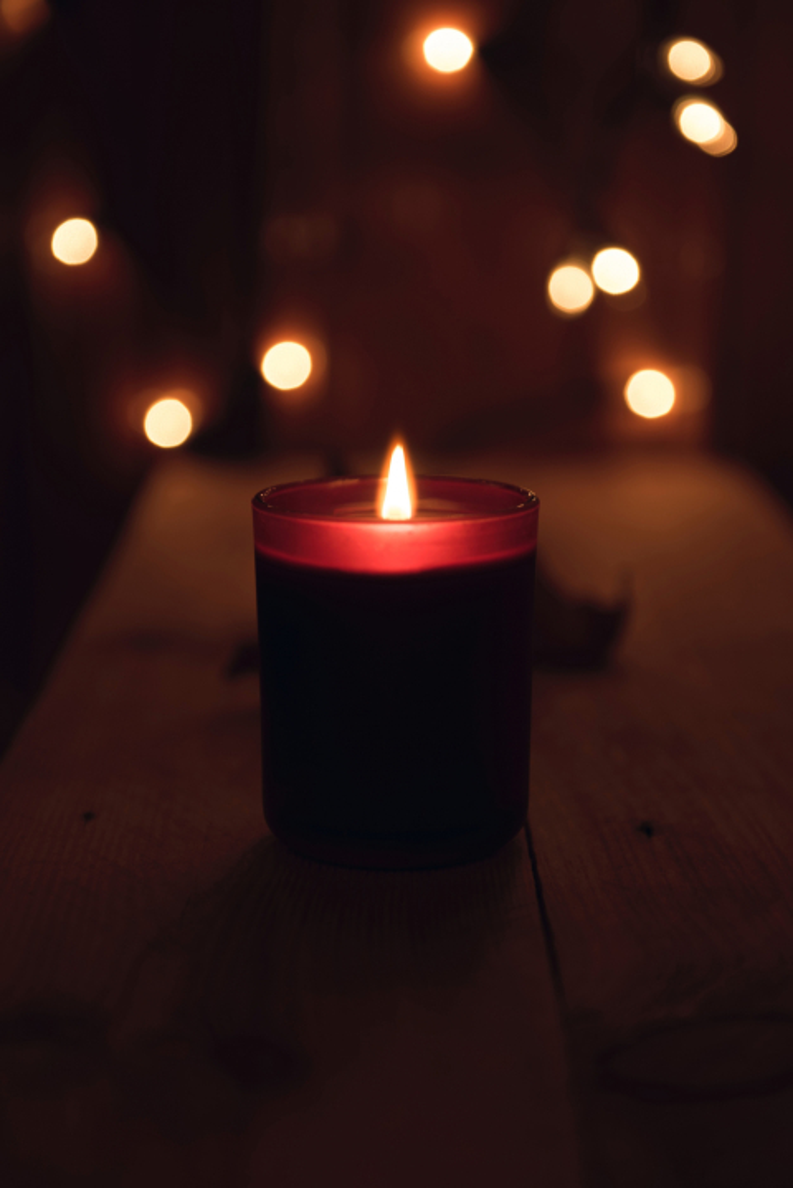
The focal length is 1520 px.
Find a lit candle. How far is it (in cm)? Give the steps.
Pixel: (395, 666)
Edge pixels: (395, 451), (395, 868)
Apparent size = 868 - 451 = 417 px
True size ≈ 11.3 cm
Distance = focal length · true size / apparent size = 1520 · 11.3 / 417 = 41.2 cm
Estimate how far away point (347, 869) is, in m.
0.42
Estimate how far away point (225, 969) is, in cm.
37.9
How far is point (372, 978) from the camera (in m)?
0.38
